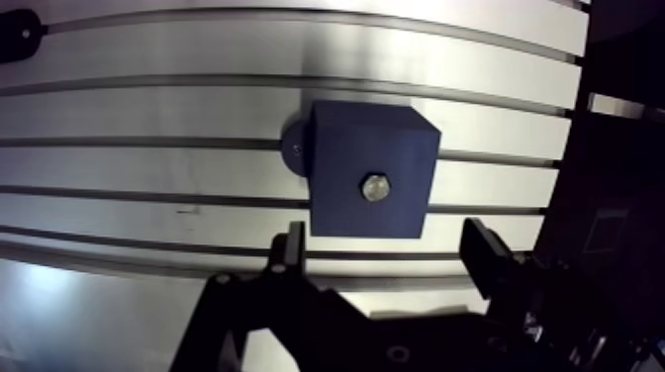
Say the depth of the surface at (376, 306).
35.1 cm
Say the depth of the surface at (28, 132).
27.1 cm
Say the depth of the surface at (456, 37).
26.2 cm
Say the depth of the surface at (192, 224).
31.7 cm
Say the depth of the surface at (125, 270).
32.9 cm
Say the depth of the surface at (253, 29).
25.2 cm
